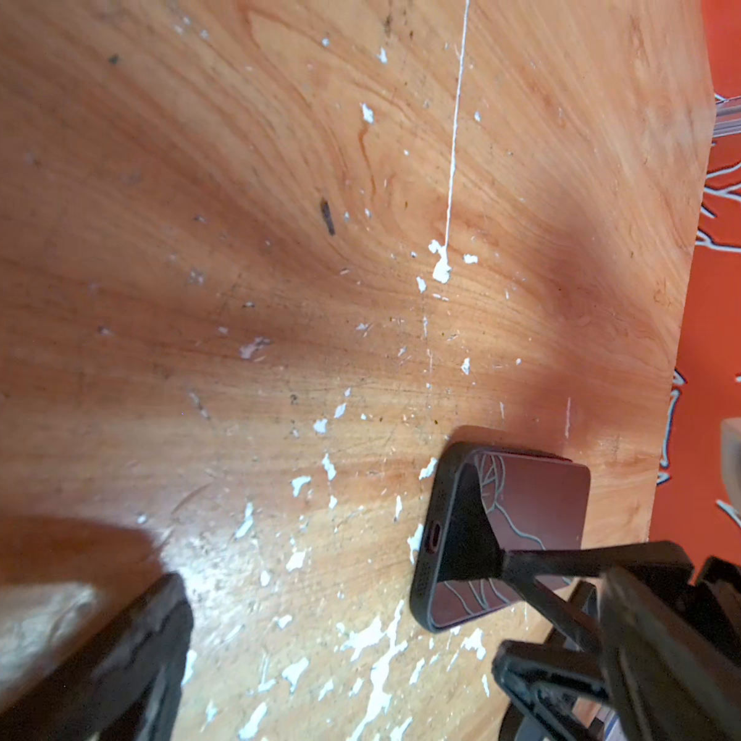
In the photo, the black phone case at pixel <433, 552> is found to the right of the gripper.
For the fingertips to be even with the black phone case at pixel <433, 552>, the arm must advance six centimetres.
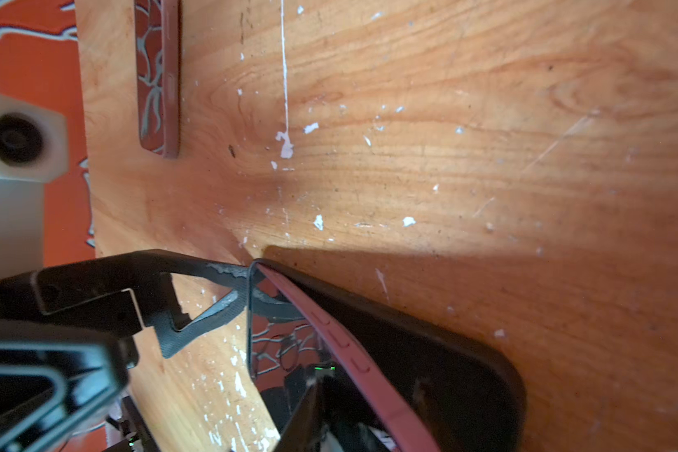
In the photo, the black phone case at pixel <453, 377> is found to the right of the gripper.
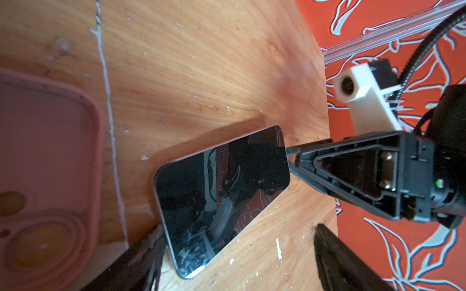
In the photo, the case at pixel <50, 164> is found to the left of the gripper.
